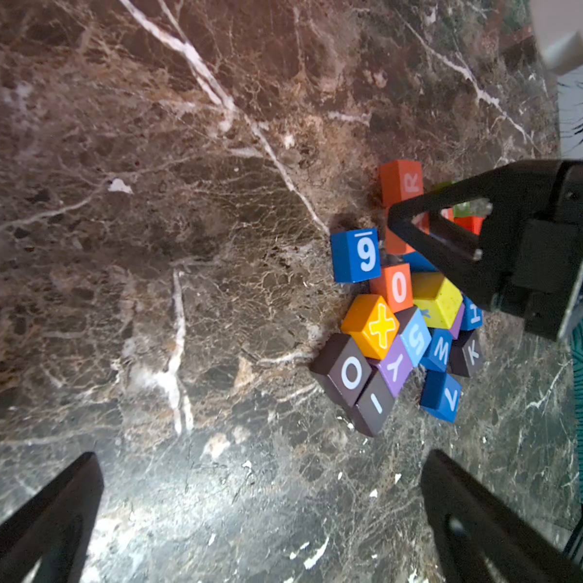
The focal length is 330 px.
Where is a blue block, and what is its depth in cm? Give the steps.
Pixel: (441, 395)
Opposite edges: (437, 417), (446, 373)
Size in the image = sqrt((446 - 437)^2 + (417 - 373)^2) = 45 px
Physical size: about 3.4 cm
Depth = focal length * physical size / size in the image = 330 * 3.4 / 45 = 24.9 cm
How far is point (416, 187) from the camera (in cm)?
24.1
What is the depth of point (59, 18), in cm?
12.7
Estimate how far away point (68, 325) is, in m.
0.127
